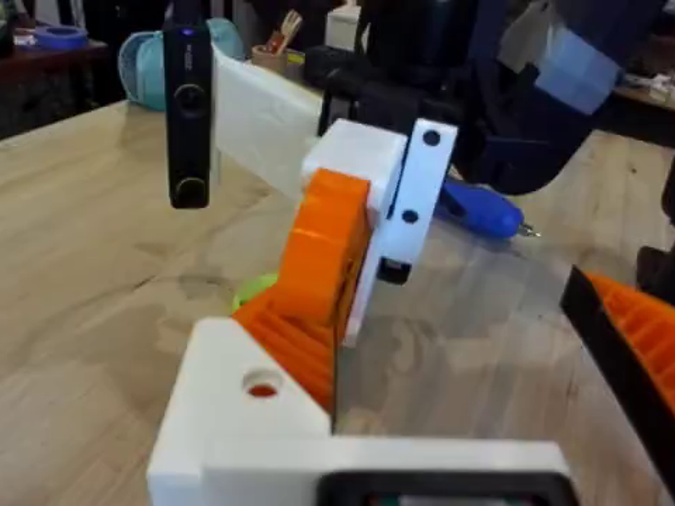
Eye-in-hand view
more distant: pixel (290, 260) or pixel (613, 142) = Pixel (613, 142).
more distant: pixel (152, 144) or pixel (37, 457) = Pixel (152, 144).
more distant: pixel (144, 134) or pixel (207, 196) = Pixel (144, 134).
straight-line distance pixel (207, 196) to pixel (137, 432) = 16 cm.
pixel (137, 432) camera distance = 31 cm.
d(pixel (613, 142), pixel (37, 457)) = 90 cm.
